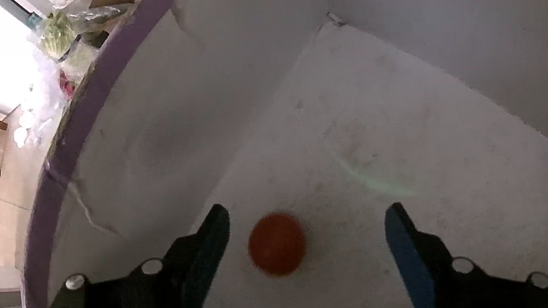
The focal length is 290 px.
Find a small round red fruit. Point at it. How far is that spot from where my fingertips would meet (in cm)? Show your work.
Where the fingertips would meet: at (308, 213), depth ≈ 13.1 cm
Small round red fruit: at (276, 243), depth ≈ 14.3 cm
Forward = object depth − fingertip depth = 14.3 − 13.1 = 1.2 cm
Right of the fingertips ≈ -1.7 cm
Down from the fingertips ≈ 2.0 cm
Total distance = √(forward² + right² + down²) = √(1.2² + (-1.7)² + 2.0²) = 2.9 cm
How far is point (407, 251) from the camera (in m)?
0.091
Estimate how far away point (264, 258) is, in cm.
14.3
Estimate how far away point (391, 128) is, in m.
0.173
